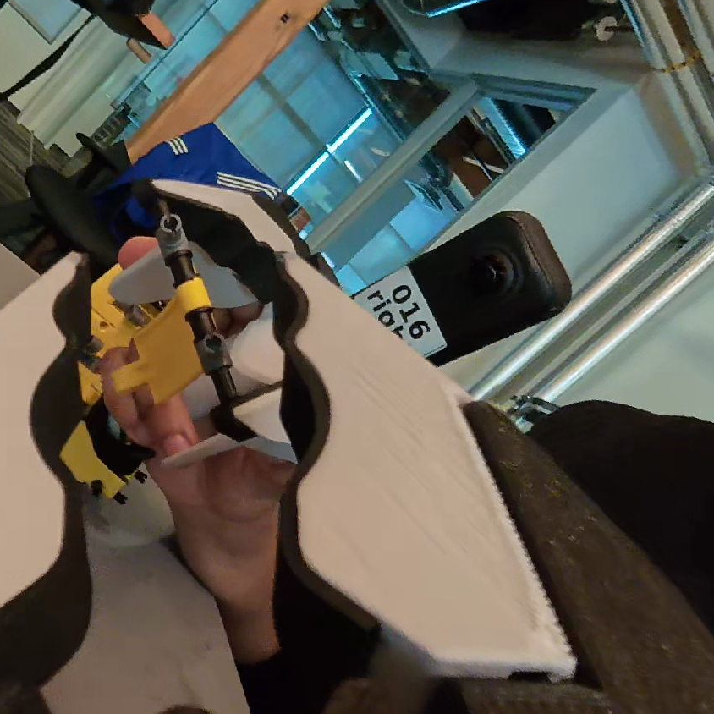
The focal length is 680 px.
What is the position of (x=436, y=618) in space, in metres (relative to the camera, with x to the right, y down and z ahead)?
(0.006, 0.025, 0.072)

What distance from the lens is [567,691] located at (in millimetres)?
69

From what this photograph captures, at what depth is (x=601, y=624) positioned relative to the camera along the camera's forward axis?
7.5cm

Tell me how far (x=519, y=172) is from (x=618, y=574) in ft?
11.239

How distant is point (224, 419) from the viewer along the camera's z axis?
15.9 cm

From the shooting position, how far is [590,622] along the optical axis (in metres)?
0.075

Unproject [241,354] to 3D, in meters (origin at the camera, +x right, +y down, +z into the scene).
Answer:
(-0.047, -0.002, 0.254)

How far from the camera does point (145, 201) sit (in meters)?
0.168

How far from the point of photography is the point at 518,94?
3873mm

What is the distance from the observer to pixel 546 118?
434.1 cm

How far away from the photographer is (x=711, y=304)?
316.1 cm

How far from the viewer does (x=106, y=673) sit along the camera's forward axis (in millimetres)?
251

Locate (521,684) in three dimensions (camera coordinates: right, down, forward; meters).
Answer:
(0.013, 0.029, 0.069)
